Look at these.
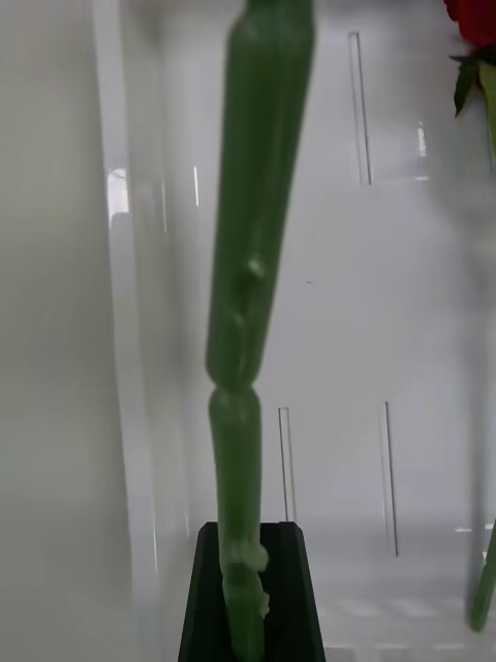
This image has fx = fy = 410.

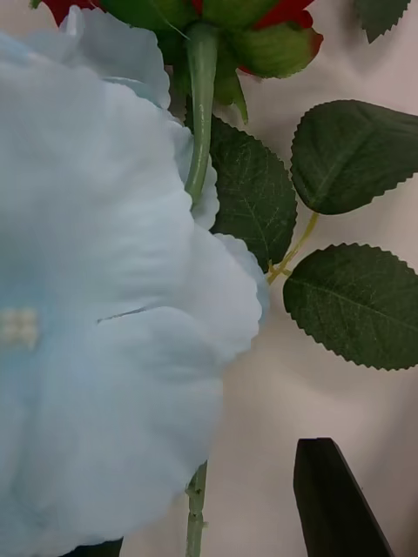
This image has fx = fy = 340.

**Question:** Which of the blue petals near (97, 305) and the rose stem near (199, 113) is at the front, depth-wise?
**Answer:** the blue petals

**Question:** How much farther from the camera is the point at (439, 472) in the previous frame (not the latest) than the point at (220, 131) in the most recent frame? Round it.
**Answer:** 8 cm

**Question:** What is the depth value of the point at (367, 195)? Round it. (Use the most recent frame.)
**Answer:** 10 cm

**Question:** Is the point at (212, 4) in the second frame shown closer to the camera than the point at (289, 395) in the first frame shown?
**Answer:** yep

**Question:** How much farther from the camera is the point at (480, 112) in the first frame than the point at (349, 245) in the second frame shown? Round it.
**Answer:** 9 cm

